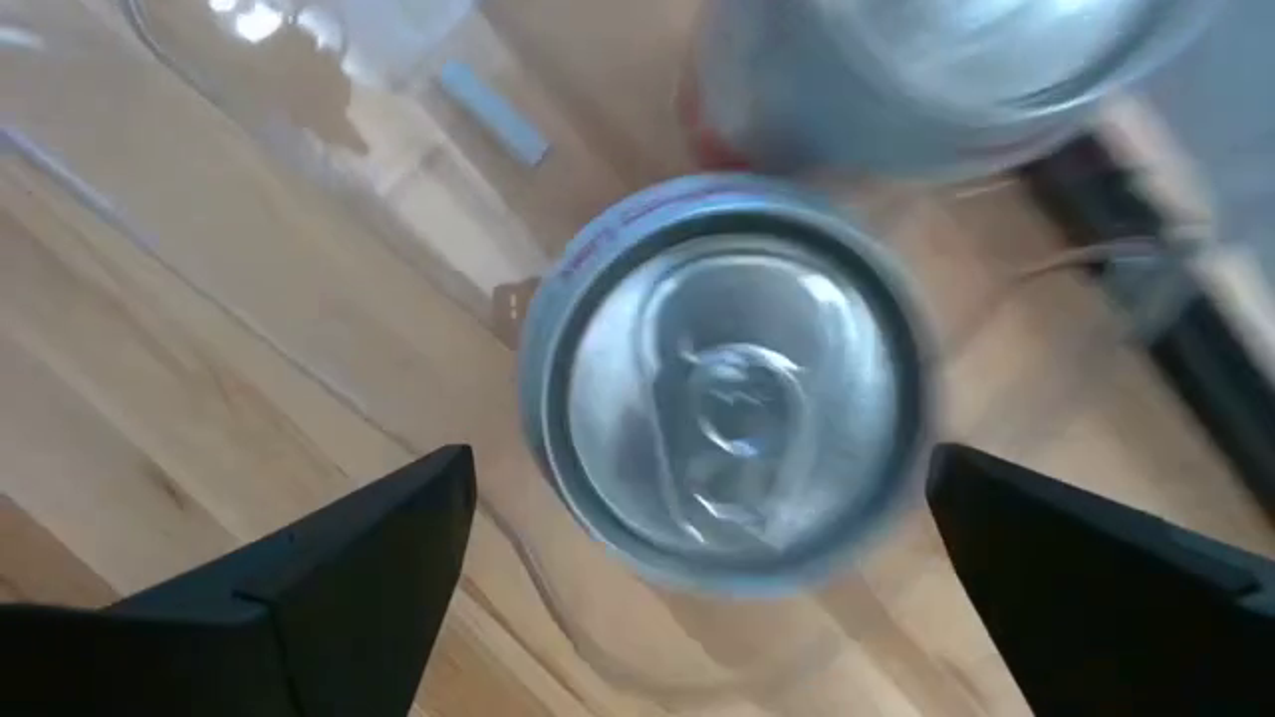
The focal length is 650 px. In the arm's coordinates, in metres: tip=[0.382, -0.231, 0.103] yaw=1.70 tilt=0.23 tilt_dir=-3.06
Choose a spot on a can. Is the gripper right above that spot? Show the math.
Can: at (734, 389)
Where the gripper would land: (712, 470)
Error right in the picture ≈ 0.000 m
Error up in the picture ≈ 0.017 m
Picture right, in the arm's axes = (cos(yaw), sin(yaw)) = (cos(1.70), sin(1.70)) = (-0.129, 0.992)
Picture up, in the arm's axes = (-sin(yaw), cos(yaw)) = (-0.992, -0.129)
Move = error right × picture right + error up × picture up = 0.000 × (-0.129, 0.992) + 0.017 × (-0.992, -0.129) = (-0.017, -0.002) m
Target = tip + move = (0.382, -0.231) + (-0.017, -0.002) = (0.365, -0.233) m
Distance to move = √((-0.017)² + (-0.002)²) = 0.017 m
Lined up (within 0.02 m)? 0.017 < 0.02, so yes
